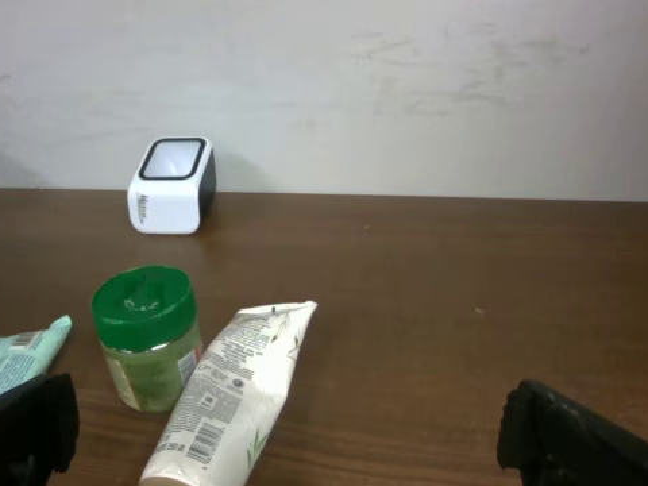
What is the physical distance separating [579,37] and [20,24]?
0.700 m

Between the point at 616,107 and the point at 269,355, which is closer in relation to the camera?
the point at 269,355

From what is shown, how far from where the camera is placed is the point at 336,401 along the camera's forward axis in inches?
12.24

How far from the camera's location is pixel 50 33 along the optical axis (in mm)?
557

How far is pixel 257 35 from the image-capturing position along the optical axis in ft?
1.773

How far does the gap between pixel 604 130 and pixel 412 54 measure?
0.250 meters

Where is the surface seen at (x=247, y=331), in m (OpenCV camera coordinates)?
(-0.058, 0.066, 0.326)

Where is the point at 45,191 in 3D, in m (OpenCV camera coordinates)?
(-0.449, -0.084, 0.664)

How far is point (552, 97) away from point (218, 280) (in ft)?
1.468

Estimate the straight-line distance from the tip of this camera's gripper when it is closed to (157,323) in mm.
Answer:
192

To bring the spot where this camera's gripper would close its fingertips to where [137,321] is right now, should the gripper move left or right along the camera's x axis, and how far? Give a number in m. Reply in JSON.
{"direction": "left", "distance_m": 0.104}

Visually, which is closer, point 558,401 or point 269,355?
point 558,401

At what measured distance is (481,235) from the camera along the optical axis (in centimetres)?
52.5

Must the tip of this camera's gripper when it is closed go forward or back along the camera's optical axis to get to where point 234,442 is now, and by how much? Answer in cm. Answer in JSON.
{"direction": "forward", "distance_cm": 14.5}

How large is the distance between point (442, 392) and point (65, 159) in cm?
63.3

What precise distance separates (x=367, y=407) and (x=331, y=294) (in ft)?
0.442

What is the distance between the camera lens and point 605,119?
1.818ft

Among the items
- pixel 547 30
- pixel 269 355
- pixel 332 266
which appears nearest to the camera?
pixel 269 355

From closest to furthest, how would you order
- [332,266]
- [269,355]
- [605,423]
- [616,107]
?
[605,423] → [269,355] → [332,266] → [616,107]

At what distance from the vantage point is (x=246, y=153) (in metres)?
0.617

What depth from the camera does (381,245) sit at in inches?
19.95

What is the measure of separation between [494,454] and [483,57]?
0.437 metres

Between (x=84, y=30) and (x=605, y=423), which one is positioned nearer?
(x=605, y=423)

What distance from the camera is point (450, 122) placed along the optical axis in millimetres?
572

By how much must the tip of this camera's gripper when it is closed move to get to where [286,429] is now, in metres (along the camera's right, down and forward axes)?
(-0.016, 0.090, 0.195)

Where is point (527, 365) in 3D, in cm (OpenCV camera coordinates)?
(15.3, 9.2, 34.6)

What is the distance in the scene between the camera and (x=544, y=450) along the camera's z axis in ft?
0.279
